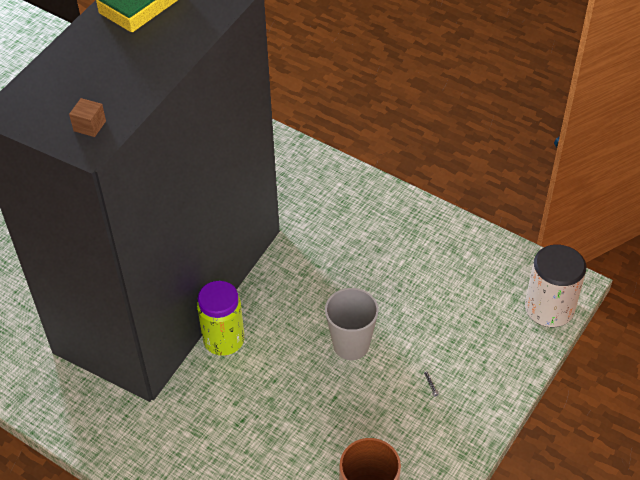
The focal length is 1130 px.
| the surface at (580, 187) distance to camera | 2.41 metres |
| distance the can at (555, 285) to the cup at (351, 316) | 0.29 metres |
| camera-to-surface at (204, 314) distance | 1.57 metres |
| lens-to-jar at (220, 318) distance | 1.57 metres |
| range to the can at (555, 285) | 1.58 metres |
